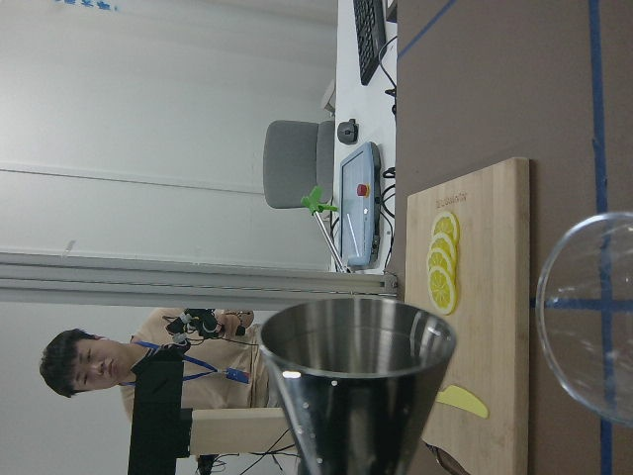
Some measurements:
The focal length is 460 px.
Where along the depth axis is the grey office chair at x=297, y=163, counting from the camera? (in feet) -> 7
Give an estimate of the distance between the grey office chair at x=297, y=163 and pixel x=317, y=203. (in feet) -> 3
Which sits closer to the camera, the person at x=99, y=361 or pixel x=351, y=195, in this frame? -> pixel x=351, y=195
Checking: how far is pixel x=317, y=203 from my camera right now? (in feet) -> 5
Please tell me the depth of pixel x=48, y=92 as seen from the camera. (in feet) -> 8
